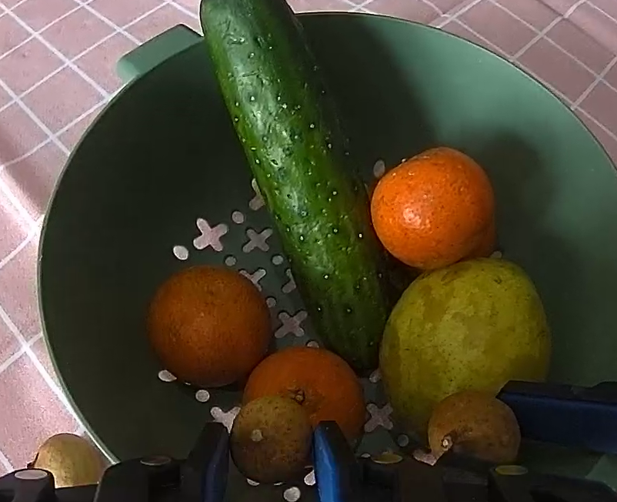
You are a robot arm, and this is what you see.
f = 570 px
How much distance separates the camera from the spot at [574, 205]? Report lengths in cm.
roughly 20.1 centimeters
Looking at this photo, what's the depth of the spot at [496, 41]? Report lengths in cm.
roughly 32.6 centimeters
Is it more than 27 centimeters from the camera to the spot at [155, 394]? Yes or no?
no
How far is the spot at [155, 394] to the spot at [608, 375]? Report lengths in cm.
roughly 15.2 centimeters
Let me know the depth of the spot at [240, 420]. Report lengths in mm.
roughly 146 millimeters
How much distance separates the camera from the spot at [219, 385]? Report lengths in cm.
roughly 20.6 centimeters
